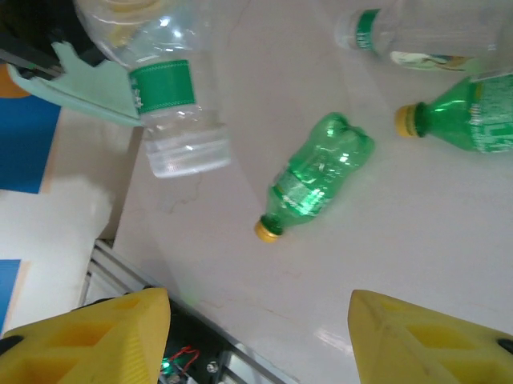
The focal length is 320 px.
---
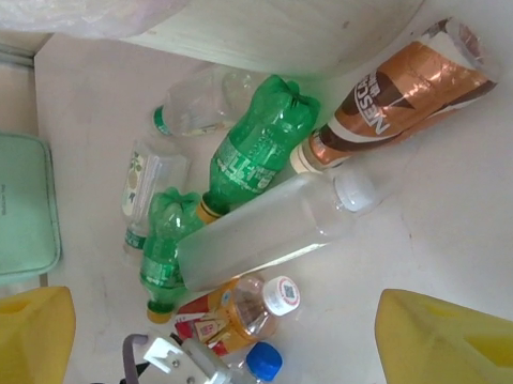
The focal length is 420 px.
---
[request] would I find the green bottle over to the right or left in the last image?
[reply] left
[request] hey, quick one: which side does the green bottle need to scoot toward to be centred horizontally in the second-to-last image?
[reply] left
